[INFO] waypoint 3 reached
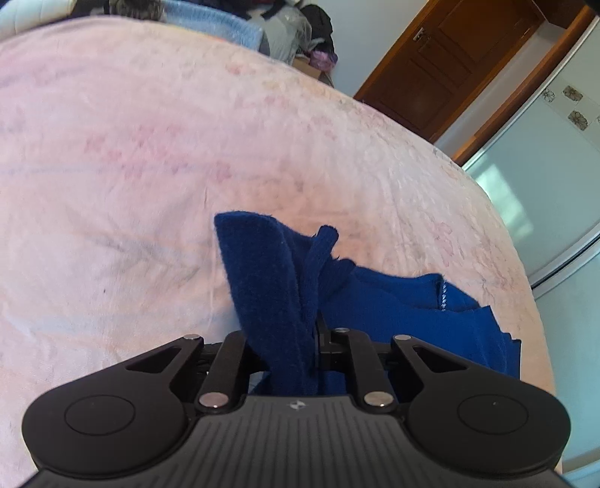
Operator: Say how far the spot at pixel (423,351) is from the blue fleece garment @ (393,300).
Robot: Roughly 15.9 centimetres
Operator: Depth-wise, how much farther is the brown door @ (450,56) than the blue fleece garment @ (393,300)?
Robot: Roughly 142.8 centimetres
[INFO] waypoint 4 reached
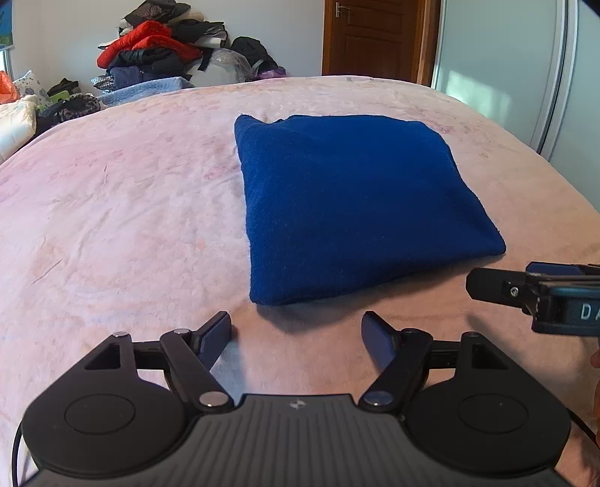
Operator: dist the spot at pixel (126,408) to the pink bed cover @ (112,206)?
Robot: Roughly 26.2 centimetres
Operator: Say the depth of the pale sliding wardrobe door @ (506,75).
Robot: Roughly 65.8 centimetres
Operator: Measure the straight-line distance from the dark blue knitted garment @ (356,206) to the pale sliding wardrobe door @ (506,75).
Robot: Roughly 106.2 centimetres
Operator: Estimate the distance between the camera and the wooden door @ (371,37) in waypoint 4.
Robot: Roughly 186.0 centimetres
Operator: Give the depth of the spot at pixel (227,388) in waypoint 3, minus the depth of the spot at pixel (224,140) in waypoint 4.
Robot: -28.9 centimetres
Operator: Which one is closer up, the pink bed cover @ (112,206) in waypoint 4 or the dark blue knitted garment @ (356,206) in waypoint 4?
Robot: The dark blue knitted garment
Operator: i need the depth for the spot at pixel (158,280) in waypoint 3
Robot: Roughly 16.5 centimetres
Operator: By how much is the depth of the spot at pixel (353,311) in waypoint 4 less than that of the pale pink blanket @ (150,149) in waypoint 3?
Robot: 4.6 centimetres
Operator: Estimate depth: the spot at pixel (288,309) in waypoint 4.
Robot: Roughly 16.9 centimetres
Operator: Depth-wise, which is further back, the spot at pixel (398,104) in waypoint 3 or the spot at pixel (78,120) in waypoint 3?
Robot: The spot at pixel (398,104) in waypoint 3
